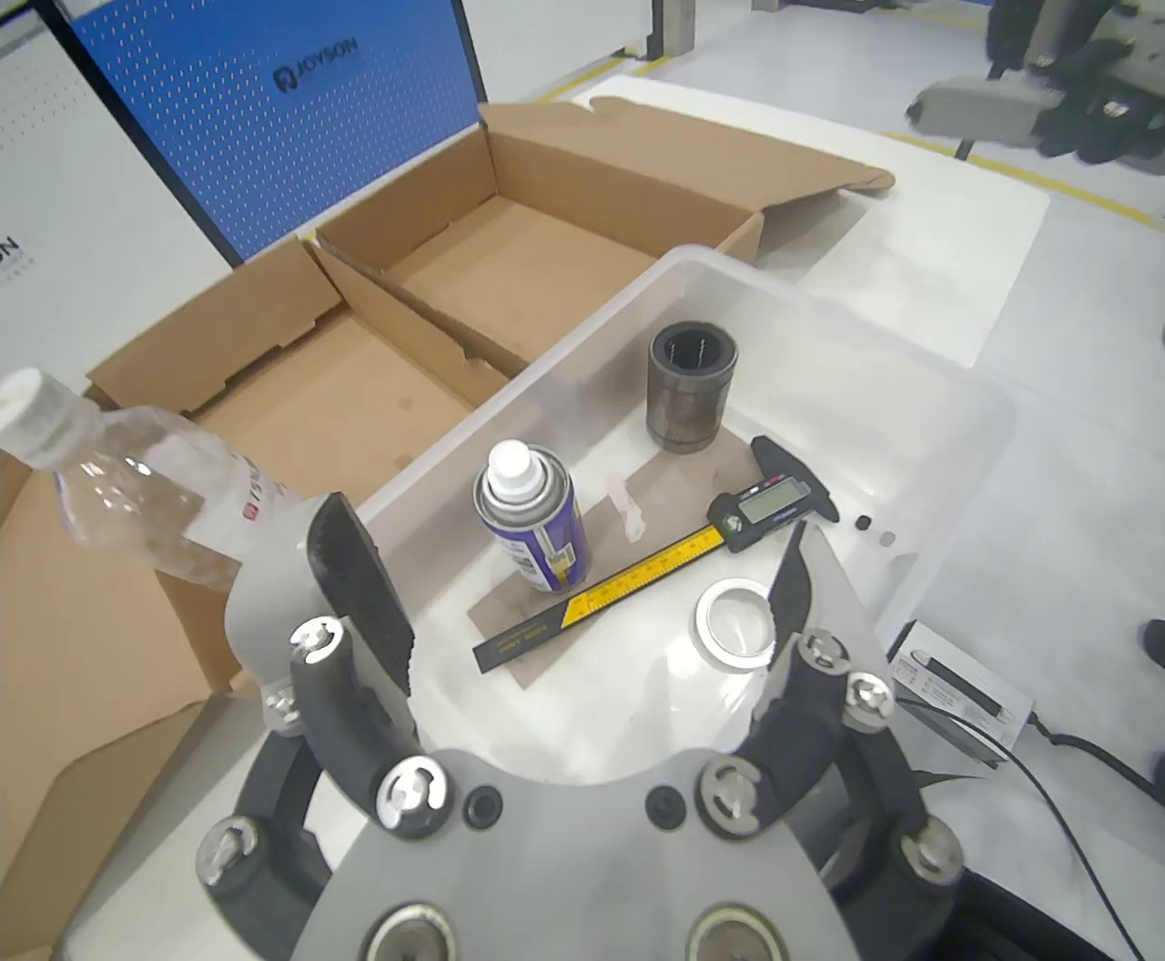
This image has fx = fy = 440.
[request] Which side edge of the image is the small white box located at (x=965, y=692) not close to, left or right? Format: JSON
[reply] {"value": "left"}
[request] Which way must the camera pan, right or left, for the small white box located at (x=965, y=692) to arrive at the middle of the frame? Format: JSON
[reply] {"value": "right"}
